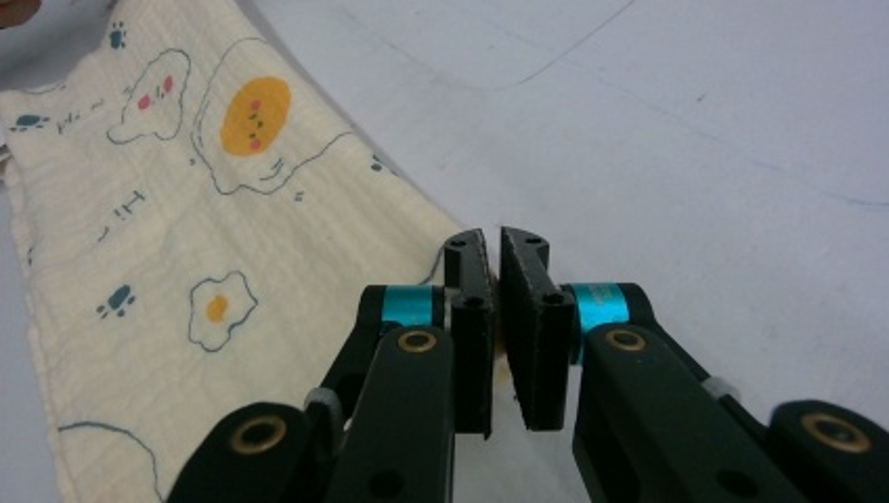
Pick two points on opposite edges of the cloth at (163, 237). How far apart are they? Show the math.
True size ≈ 15.2 cm
Opposite edges: (36, 363), (314, 88)
Size in pixels = √((314 - 36)² + (363 - 88)²) = 391 px
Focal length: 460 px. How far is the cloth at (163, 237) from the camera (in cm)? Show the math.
Distance = focal length × true size / size in pixels = 460 × 15.2 / 391 = 17.9 cm
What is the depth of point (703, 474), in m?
0.045
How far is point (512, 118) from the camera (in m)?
0.175
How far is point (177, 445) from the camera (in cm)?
13.5
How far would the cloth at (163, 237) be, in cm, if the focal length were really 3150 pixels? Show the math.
Distance = focal length × true size / size in pixels = 3150 × 15.2 / 391 = 122.5 cm
